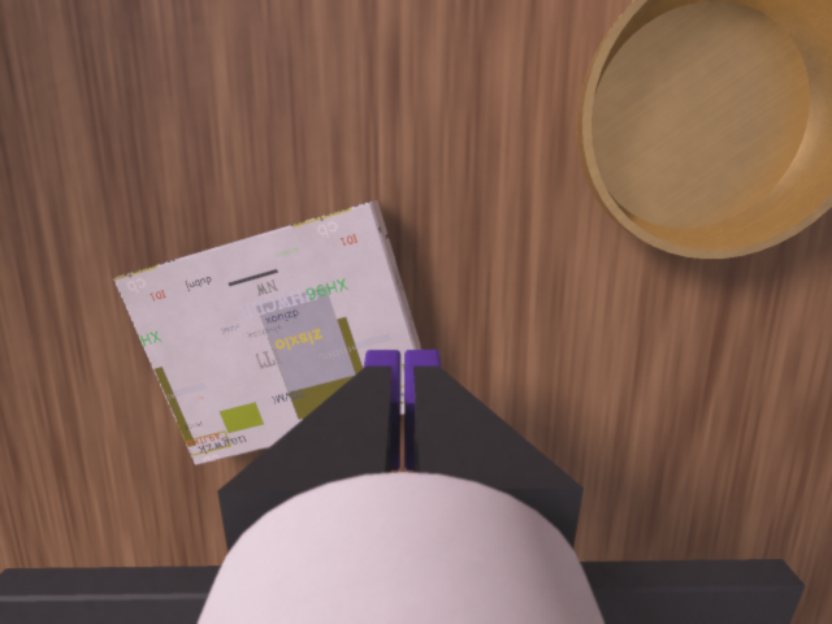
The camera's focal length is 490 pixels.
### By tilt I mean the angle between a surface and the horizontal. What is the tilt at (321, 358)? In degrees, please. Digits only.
0

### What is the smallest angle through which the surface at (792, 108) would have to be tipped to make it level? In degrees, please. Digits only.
0

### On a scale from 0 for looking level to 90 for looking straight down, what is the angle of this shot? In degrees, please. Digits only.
75

